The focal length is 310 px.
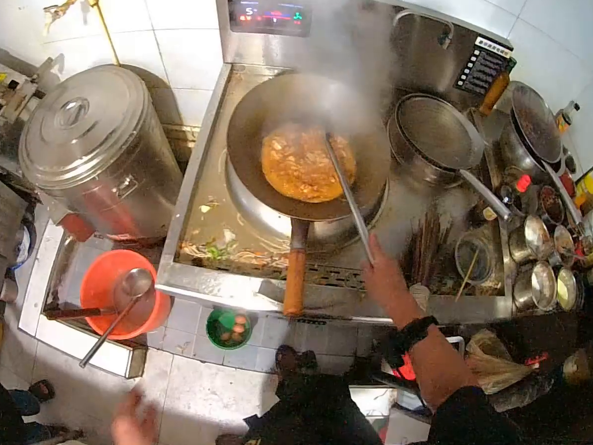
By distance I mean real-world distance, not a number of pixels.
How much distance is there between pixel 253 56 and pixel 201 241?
698 mm

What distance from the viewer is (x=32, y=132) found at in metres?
0.733

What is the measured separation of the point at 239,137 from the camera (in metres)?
0.648

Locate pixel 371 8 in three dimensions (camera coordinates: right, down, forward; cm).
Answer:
(23.6, -58.6, 68.7)

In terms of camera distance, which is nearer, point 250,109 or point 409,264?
point 250,109

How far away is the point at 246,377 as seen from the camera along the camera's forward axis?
127.0 centimetres

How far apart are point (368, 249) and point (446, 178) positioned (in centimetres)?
51.5

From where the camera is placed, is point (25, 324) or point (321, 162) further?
point (25, 324)

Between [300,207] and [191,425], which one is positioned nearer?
[300,207]

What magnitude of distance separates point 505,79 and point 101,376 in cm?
217.9

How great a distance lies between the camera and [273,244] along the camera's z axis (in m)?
0.739

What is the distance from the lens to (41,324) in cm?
101.9

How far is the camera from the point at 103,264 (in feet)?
3.592

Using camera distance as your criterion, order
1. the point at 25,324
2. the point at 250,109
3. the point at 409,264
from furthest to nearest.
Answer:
the point at 25,324 → the point at 409,264 → the point at 250,109

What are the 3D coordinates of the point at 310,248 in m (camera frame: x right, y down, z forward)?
(0.033, 0.060, 0.706)

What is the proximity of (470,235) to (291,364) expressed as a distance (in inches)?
37.68

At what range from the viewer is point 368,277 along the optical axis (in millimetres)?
585

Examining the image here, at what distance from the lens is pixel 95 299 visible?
1048mm

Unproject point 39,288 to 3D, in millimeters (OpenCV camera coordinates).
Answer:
(-1238, 365, 1078)

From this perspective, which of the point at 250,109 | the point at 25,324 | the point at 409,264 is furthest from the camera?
the point at 25,324

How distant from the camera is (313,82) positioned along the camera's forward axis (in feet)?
2.077

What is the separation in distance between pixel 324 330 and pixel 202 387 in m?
0.635

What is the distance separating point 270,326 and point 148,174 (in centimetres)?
85.6
